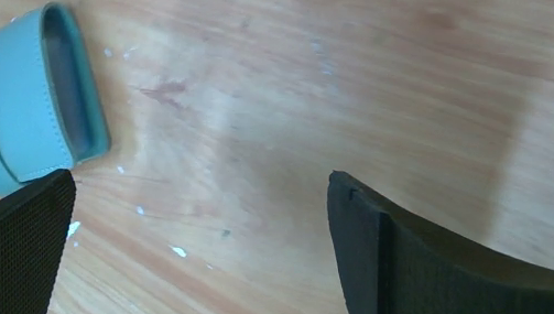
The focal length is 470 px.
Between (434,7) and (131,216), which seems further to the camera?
(131,216)

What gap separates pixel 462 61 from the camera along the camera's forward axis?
0.16 metres

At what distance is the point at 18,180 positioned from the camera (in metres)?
0.21

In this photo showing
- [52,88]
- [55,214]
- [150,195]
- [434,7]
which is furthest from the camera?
[150,195]

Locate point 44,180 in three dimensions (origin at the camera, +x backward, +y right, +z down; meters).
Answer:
(-0.124, -0.064, 0.007)

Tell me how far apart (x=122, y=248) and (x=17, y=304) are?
0.389 ft

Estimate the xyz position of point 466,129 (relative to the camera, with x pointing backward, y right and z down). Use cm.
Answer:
(-16.6, 6.2, -1.0)

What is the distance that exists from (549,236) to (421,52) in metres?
0.07

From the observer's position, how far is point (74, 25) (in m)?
0.21

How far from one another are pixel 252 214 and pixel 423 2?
0.333ft

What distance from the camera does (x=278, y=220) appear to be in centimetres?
19.3

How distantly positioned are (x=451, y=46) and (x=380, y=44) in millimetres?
23

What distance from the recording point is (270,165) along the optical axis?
19.0 cm

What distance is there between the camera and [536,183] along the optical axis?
0.531 feet

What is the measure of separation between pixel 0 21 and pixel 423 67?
0.682 ft

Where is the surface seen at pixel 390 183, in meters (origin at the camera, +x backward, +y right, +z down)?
(-0.176, 0.040, 0.009)

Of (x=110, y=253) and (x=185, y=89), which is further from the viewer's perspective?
(x=110, y=253)

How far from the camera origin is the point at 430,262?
84 millimetres

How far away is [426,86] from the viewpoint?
16.8 centimetres

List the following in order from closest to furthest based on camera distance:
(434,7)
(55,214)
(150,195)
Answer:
(55,214)
(434,7)
(150,195)

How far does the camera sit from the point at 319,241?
0.19m

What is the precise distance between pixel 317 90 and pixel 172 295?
0.372 feet
